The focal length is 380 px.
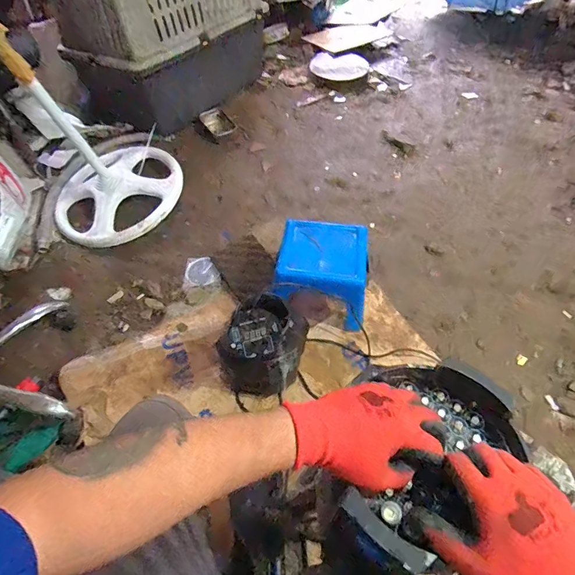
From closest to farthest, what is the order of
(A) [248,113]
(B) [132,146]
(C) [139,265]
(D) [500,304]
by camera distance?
1. (D) [500,304]
2. (C) [139,265]
3. (B) [132,146]
4. (A) [248,113]

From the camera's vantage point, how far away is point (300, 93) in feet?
6.320

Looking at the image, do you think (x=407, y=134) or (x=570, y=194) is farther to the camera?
(x=407, y=134)

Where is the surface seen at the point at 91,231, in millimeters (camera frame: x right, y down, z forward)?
(-666, -190, 1297)

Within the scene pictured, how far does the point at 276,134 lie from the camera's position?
5.742 ft

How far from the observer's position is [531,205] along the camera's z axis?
1425mm

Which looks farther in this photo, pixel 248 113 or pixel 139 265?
pixel 248 113

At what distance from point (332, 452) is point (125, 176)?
136.8cm

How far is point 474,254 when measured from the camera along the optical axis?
1313 millimetres

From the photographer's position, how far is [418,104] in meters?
1.788

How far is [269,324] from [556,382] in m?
0.853

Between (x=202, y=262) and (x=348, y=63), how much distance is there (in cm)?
146.3

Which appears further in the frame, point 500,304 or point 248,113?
point 248,113

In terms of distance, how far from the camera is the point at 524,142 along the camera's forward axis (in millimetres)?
1604

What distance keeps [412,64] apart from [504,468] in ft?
7.264

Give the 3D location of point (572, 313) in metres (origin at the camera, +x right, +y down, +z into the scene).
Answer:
(0.887, 0.080, 1.188)

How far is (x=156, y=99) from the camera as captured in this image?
1568 mm

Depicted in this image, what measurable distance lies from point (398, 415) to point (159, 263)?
1152 millimetres

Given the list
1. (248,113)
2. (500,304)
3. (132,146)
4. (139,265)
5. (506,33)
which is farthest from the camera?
(506,33)

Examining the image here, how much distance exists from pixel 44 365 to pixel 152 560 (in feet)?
2.791

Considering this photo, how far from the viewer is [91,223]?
1.327 meters

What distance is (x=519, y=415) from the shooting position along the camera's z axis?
3.322 ft

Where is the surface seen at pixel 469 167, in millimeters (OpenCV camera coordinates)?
(735, -483, 1544)
